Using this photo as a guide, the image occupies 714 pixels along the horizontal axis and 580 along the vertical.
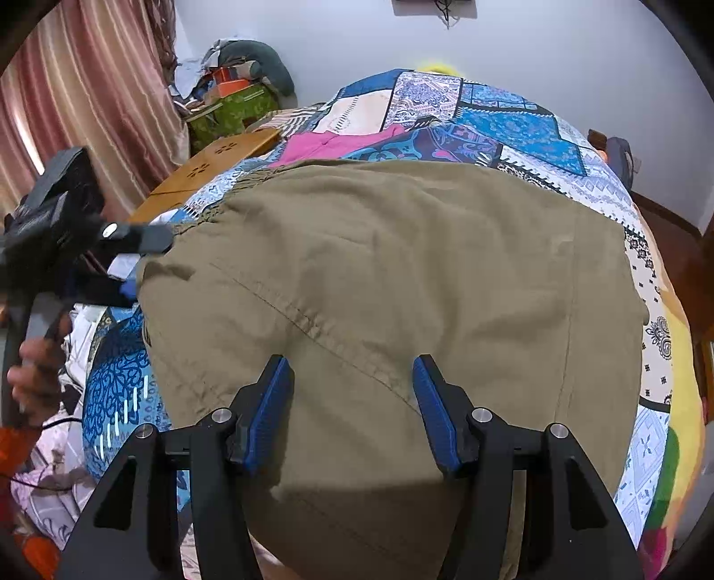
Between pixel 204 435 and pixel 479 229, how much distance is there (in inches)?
7.45

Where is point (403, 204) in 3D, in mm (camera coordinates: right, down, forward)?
(38, -63, 179)

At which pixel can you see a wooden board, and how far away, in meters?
(214, 165), 0.646 meters

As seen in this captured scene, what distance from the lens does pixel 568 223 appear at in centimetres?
17.3

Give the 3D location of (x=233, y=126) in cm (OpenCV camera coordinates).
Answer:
(-64.0, -93.9, 121.8)

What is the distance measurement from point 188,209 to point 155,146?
4.568ft

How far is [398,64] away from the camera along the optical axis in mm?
1055

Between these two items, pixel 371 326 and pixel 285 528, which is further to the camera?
pixel 371 326

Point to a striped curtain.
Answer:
(89,89)

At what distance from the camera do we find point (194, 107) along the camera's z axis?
46.00 inches

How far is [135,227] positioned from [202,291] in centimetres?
5.7

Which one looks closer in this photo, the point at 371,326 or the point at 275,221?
the point at 371,326

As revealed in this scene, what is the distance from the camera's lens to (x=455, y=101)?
492 mm

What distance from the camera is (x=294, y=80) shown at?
1291mm

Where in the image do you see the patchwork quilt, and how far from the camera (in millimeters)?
(513, 125), 375 millimeters

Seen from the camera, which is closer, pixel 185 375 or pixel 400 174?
pixel 185 375

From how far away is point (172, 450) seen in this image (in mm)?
60

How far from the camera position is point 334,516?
8.2 centimetres

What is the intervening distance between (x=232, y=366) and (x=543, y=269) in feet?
0.638

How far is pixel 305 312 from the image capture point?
135 millimetres
